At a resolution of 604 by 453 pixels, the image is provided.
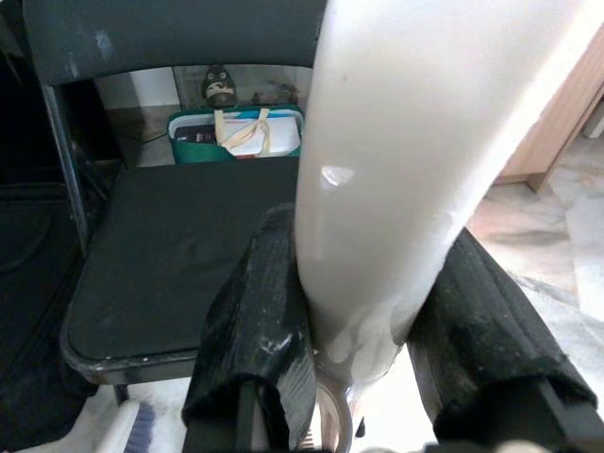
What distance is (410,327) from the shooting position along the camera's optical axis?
0.068m

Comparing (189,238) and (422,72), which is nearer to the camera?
(422,72)

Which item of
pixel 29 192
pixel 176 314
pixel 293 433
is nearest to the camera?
pixel 293 433

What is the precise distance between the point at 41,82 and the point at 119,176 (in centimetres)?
18.5

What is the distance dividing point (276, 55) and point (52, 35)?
0.276 metres

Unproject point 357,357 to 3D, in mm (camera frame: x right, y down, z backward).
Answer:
(10, 26, -71)

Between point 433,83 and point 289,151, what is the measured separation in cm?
93.9

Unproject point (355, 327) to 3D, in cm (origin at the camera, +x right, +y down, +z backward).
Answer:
(0.9, 1.8, -6.4)

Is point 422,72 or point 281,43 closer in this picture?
point 422,72

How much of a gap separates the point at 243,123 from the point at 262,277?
101.8 cm

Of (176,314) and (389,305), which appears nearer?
(389,305)

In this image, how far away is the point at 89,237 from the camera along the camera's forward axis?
551mm

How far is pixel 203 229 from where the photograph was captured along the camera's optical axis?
0.546m

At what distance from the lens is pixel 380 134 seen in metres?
0.065

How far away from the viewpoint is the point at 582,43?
2.46 inches

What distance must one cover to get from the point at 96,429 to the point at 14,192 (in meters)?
0.548

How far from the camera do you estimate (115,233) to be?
539 millimetres

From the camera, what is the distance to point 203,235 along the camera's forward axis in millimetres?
538

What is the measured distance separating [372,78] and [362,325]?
4.1 centimetres

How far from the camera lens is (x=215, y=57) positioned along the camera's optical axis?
514mm

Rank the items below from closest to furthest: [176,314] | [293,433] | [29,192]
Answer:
[293,433] → [176,314] → [29,192]

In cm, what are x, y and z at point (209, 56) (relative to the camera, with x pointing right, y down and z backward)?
(-12.6, -22.1, -51.3)

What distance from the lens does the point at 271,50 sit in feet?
1.695
